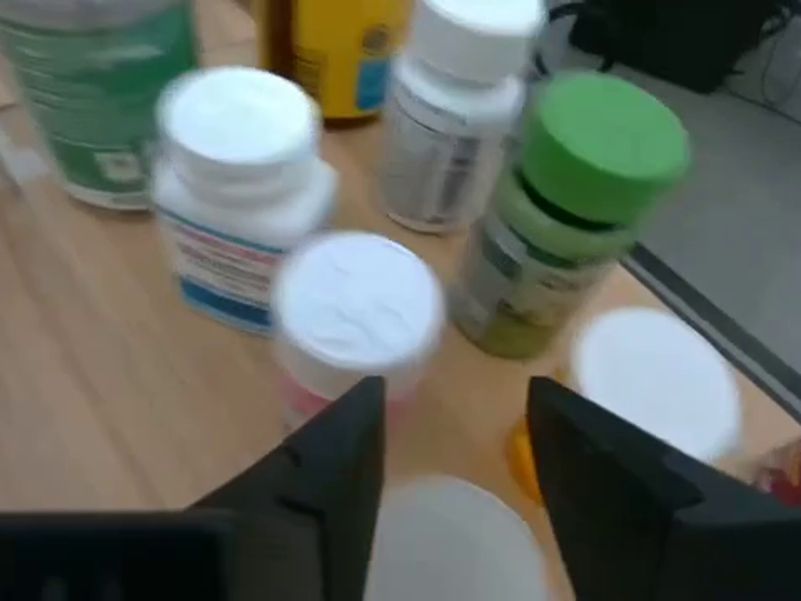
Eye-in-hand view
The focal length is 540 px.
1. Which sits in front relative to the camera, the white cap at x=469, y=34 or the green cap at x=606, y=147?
The green cap.
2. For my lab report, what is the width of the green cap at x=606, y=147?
Around 40 mm.
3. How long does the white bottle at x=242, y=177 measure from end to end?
Around 85 mm.
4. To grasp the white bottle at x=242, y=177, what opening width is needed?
Around 52 mm.
